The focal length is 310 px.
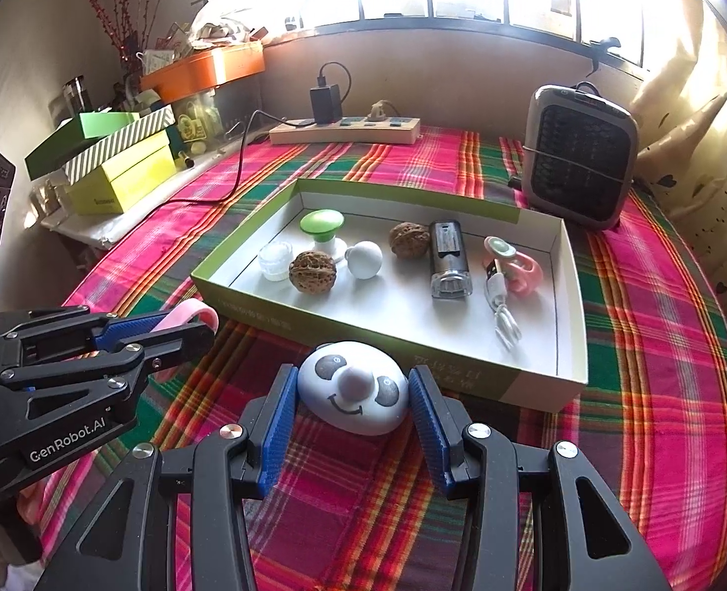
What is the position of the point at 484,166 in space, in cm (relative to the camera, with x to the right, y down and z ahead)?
(16.0, -16.9, 35.5)

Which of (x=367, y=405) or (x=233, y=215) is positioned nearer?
(x=367, y=405)

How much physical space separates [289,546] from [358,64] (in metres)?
0.689

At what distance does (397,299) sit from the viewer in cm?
20.2

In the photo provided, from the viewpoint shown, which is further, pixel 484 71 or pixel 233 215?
pixel 484 71

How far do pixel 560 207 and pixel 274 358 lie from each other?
11.43 inches

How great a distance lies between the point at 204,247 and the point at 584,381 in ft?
1.042

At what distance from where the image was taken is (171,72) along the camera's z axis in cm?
39.1

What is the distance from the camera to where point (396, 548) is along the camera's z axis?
0.102 m

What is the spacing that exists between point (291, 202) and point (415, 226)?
0.124m

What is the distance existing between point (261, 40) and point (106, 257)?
0.543 meters

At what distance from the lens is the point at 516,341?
0.531 feet

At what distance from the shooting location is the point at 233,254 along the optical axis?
0.218m

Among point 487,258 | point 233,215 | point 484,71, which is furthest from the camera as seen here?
point 484,71

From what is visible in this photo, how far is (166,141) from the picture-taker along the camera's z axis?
0.418 m

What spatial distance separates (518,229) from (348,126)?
1.085 ft

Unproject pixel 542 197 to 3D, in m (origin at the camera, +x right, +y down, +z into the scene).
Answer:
(0.179, -0.097, 0.257)

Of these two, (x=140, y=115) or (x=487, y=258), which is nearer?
(x=487, y=258)

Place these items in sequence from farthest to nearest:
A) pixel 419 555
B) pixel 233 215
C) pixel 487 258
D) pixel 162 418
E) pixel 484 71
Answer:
1. pixel 484 71
2. pixel 233 215
3. pixel 487 258
4. pixel 162 418
5. pixel 419 555

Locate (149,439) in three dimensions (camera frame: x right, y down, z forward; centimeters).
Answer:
(-13.1, 8.9, 13.9)

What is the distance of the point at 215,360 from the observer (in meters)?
0.180

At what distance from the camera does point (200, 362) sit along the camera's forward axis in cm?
17.9

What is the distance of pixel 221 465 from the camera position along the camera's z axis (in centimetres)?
6.1
